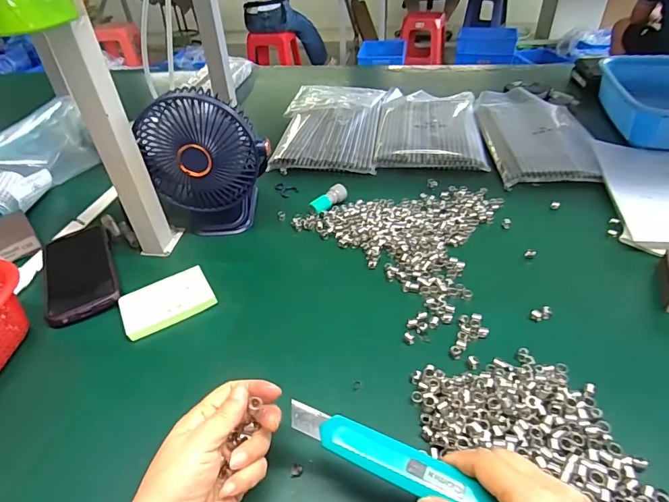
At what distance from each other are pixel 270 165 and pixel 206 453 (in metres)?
0.525

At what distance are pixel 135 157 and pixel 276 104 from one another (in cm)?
73.1

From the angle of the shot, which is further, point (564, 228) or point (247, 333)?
point (564, 228)

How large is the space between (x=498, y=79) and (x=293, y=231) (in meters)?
0.752

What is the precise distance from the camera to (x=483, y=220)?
22.79 inches

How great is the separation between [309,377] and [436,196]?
34.7 centimetres

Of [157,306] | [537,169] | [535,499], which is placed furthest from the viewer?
[537,169]

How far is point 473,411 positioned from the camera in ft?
1.149

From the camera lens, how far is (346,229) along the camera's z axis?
0.570 meters

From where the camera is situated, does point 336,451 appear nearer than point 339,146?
Yes

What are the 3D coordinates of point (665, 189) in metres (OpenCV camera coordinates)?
(0.475, -0.087, 0.605)

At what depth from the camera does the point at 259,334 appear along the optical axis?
0.452 metres

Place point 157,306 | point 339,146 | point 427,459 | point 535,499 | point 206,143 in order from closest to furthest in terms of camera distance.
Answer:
point 535,499 < point 427,459 < point 157,306 < point 206,143 < point 339,146

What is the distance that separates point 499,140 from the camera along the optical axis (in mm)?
738

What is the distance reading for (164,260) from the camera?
560mm

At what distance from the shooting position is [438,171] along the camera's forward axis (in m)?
0.685

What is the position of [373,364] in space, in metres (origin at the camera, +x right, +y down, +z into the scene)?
(0.038, 0.109, 0.408)

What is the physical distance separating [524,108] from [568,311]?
0.511 m

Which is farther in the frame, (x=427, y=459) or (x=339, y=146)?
(x=339, y=146)

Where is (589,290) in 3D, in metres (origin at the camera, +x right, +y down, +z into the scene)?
(0.288, 0.045, 0.477)

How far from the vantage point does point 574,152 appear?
689mm

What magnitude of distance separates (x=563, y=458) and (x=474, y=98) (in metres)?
0.761

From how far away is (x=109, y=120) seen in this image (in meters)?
0.441
